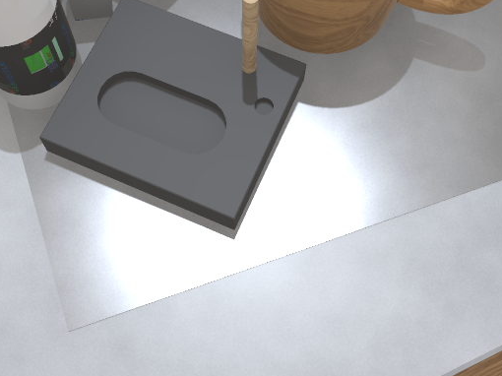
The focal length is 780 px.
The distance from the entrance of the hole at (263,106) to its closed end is 0.4 cm.
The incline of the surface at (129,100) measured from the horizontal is 0°.
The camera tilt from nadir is 20°.
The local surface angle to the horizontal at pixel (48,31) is 90°.
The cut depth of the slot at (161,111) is 0.7 cm.
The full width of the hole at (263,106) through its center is 0.9 cm.
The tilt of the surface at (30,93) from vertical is 1°.
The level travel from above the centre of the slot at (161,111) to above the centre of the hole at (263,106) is 4.7 cm.
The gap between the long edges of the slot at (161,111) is 2.9 cm.
